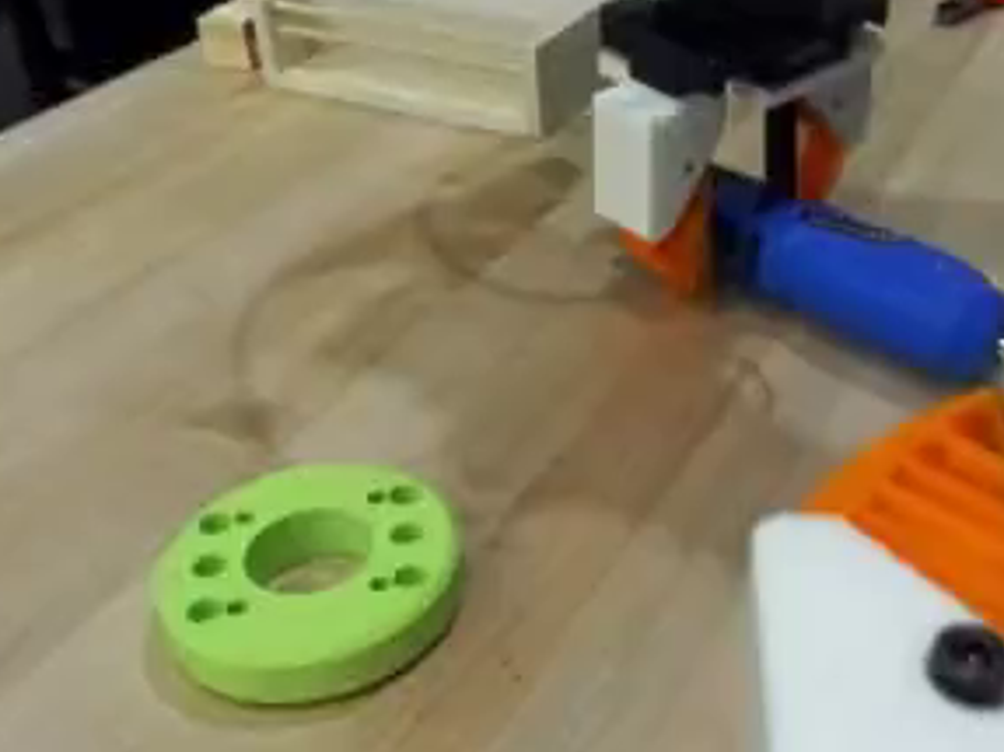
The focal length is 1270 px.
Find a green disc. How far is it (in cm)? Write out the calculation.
Location: (309, 568)
Endpoints: (155, 584), (456, 584)
Size in pixels = 456 - 155 = 301 px
Actual size ≈ 8.7 cm
Distance from the camera = focal length · actual size / size in pixels = 1270 · 8.7 / 301 = 36.7 cm
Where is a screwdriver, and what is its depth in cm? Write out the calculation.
Location: (886, 288)
Endpoints: (854, 337), (899, 235)
Size in pixels = √((899 - 854)² + (337 - 235)²) = 111 px
Actual size ≈ 4.3 cm
Distance from the camera = focal length · actual size / size in pixels = 1270 · 4.3 / 111 = 49.2 cm
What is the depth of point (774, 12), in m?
0.44
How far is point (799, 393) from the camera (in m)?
0.48
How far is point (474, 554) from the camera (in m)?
0.41
